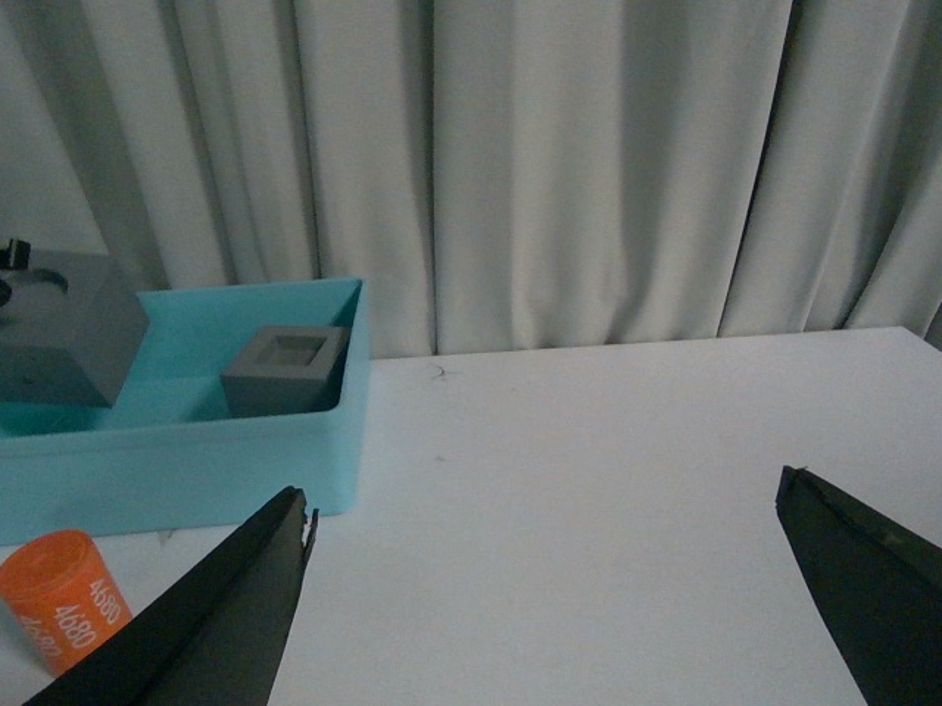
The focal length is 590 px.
Scanning the image from left to right, is the square-recess cube at pixel (286, 371) passed before the orange cylinder at pixel (66, 603)? no
If a vertical crop line were drawn between the orange cylinder at pixel (66, 603) and the square-recess cube at pixel (286, 371), which side, right or left, should you keep to retain the square-recess cube at pixel (286, 371)? right
